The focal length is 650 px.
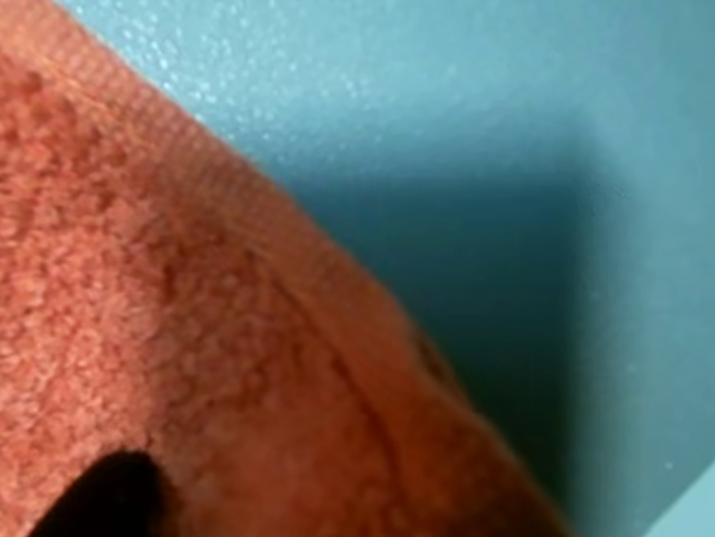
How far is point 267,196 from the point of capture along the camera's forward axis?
6.5cm

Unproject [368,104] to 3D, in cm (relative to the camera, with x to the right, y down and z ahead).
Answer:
(0.1, -1.6, 6.8)

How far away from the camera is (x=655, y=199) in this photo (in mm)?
74

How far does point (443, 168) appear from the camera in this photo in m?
0.070

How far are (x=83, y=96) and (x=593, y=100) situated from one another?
5.0 cm

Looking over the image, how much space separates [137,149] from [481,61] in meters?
0.035

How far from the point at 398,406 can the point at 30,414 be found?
3.8 cm

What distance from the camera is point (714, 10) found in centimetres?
7.3

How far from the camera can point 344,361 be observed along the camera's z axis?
0.067 metres

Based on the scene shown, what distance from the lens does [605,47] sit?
0.235ft

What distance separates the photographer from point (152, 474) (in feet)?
0.209

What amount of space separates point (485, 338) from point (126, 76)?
45mm

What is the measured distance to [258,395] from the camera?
0.213 ft

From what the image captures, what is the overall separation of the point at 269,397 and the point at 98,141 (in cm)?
3.0

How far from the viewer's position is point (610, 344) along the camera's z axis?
7.5 centimetres

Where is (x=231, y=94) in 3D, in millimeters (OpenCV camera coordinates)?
(-13, -17, 65)

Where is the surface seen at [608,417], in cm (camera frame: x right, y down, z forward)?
(2.6, 1.6, 7.6)

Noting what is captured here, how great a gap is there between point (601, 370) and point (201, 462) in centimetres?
4.3
